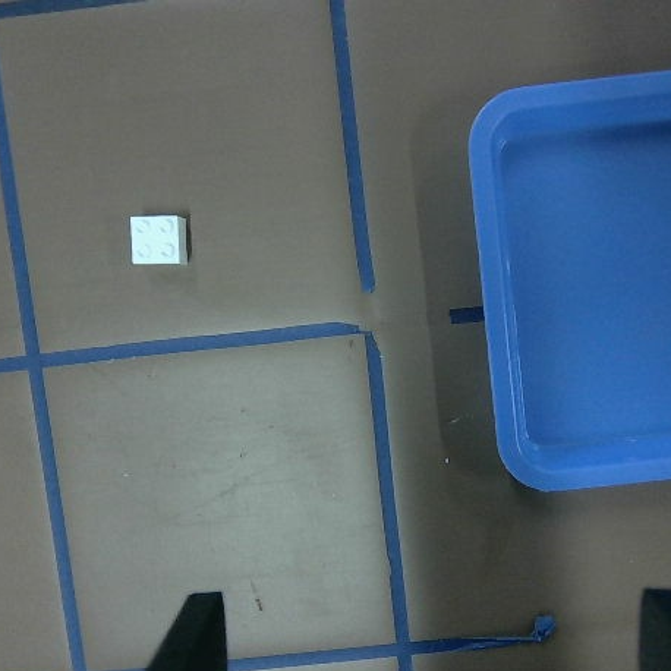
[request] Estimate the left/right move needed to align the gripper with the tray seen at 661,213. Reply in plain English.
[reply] In the left-right direction, the tray seen at 661,213 is displaced from the claw by 18.1 cm right.
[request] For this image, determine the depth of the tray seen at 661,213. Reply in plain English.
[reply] Looking through the camera, the tray seen at 661,213 is about 47.1 cm away.
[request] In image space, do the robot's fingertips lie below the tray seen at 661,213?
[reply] Yes.
